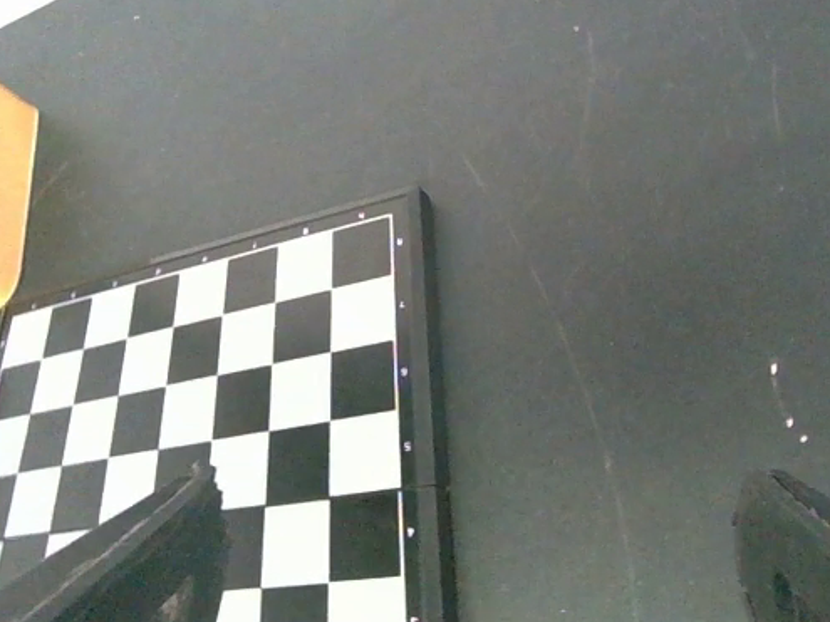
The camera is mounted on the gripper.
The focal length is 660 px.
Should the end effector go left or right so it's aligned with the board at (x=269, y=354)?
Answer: Should be left.
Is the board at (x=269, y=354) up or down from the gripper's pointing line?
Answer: Shift down.
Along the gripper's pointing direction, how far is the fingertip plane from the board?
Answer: 19.0 cm more.
